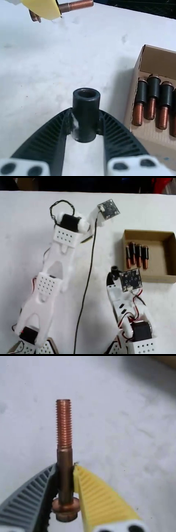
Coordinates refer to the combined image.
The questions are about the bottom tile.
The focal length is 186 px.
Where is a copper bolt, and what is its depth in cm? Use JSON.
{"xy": [64, 445], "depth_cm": 11.3}
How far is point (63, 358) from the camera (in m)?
0.225
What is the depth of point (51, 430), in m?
0.230
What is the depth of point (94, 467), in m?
0.214
